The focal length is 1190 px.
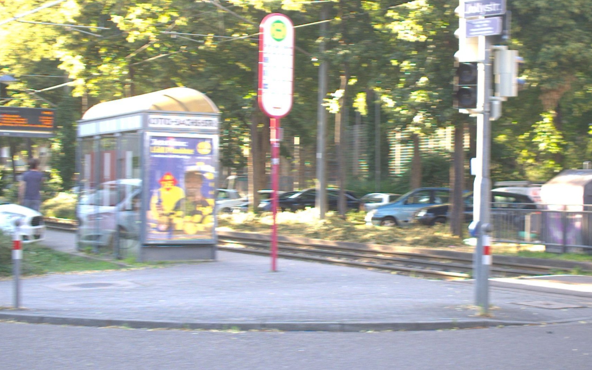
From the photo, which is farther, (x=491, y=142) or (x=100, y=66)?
(x=491, y=142)

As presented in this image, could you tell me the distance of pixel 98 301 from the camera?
14.7 meters

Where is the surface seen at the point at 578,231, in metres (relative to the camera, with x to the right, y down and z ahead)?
(5.80, 0.95, 24.41)

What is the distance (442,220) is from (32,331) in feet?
79.2

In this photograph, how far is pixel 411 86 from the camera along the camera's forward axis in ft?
116

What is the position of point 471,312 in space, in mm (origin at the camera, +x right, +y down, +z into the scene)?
(1969, 1423, 13329)

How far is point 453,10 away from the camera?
2774cm

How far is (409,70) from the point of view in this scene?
35.4 meters

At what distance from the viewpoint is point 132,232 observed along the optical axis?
70.2ft

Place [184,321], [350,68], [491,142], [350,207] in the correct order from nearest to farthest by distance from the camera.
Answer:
[184,321]
[350,207]
[350,68]
[491,142]

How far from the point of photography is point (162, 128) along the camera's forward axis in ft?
65.7

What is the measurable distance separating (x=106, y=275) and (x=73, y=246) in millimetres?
7331

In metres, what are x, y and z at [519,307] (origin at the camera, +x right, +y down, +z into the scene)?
(2.66, 1.45, 14.18)

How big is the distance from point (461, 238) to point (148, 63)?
2249 centimetres

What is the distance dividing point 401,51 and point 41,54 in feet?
80.5

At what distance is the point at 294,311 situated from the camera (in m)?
13.3

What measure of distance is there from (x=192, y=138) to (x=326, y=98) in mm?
20072

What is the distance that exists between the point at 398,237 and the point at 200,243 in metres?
10.6

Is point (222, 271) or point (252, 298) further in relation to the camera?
point (222, 271)

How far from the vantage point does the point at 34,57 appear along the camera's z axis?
5457cm

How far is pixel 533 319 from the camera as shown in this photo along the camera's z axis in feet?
42.6

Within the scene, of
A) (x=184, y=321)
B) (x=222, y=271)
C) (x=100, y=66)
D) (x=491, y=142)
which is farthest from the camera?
(x=491, y=142)

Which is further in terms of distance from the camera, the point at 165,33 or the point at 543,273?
the point at 165,33
